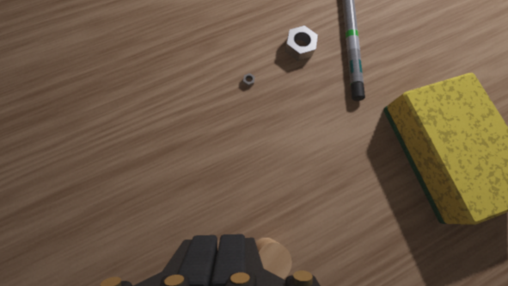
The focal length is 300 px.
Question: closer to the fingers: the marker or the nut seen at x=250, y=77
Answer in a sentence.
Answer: Considering the marker and the nut seen at x=250, y=77, the one nearest the gripper tips turns out to be the nut.

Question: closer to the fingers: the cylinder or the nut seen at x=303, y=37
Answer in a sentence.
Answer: Considering the cylinder and the nut seen at x=303, y=37, the one nearest the gripper tips turns out to be the cylinder.

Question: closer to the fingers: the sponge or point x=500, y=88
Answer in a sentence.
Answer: Considering the sponge and point x=500, y=88, the one nearest the gripper tips turns out to be the sponge.

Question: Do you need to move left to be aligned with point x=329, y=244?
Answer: nope

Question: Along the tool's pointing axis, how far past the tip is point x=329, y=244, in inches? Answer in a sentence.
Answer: The forward offset of point x=329, y=244 from the gripper's fingertips along the gripper's axis is 4.7 inches.

